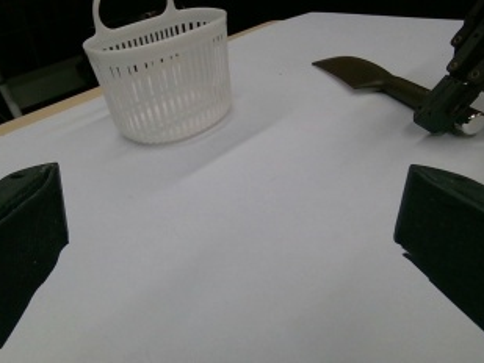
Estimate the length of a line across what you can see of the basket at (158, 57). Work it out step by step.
Physical size ≈ 12.2 cm
Opposite edges: (93, 65), (227, 65)
Apparent size = 227 - 93 = 134 px
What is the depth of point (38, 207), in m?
0.075
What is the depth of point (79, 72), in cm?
155.6
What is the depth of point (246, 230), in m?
0.222
